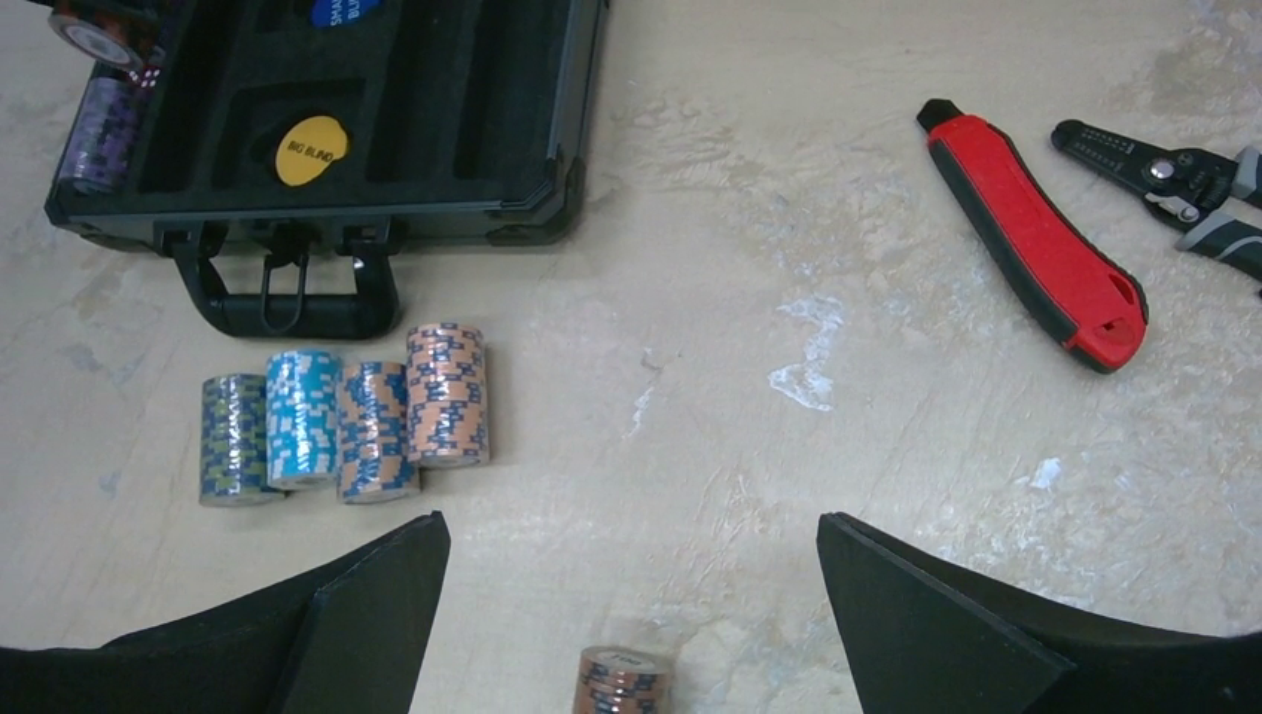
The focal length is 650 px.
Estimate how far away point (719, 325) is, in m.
0.34
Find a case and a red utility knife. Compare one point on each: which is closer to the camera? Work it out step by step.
Case: pixel (453, 82), depth ~ 34.7 cm
Red utility knife: pixel (1079, 293), depth ~ 28.1 cm
Compare the depths: 28.1 < 34.7
Closer to the camera: red utility knife
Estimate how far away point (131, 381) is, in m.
0.41
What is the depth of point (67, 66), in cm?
50.6
